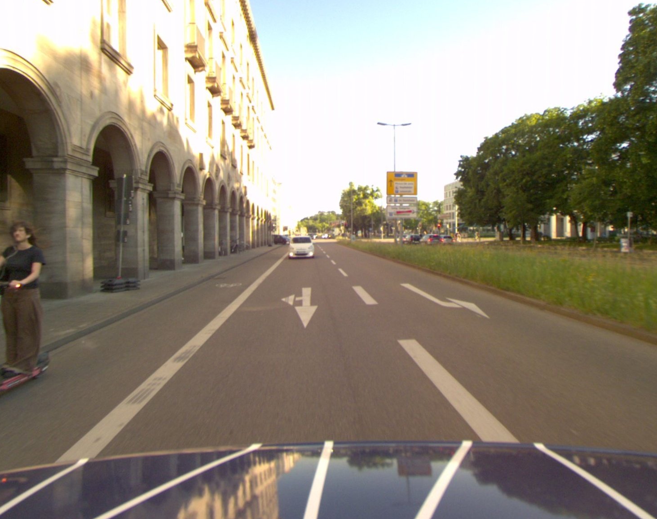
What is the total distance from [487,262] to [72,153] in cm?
1136

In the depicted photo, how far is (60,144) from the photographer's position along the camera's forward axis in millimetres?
8766

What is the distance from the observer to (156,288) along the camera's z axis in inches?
470

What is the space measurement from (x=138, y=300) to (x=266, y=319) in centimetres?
394

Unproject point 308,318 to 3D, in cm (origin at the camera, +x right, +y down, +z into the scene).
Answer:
(-41, 116, 815)

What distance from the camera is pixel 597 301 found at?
689 cm

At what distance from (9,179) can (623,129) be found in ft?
120

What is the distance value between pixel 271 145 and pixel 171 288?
47690mm

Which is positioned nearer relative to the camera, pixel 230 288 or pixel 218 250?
pixel 230 288

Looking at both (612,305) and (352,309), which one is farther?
(352,309)

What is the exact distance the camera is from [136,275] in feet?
42.1

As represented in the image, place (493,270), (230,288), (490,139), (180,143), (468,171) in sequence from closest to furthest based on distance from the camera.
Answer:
(493,270), (230,288), (180,143), (490,139), (468,171)

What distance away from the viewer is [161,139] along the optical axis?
14.7m

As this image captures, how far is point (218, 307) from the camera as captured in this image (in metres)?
9.71

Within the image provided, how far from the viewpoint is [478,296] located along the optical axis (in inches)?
400

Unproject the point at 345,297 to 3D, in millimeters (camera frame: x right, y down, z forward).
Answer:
(416, 966, 10675)

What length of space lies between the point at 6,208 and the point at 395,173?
19.5m

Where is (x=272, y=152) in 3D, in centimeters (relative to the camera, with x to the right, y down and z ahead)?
(-818, -1542, 5835)

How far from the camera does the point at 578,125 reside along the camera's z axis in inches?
1665

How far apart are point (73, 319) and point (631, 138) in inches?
1598

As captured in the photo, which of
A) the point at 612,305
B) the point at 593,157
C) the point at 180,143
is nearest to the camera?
the point at 612,305

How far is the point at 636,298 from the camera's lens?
682cm

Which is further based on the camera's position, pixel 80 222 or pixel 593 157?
pixel 593 157
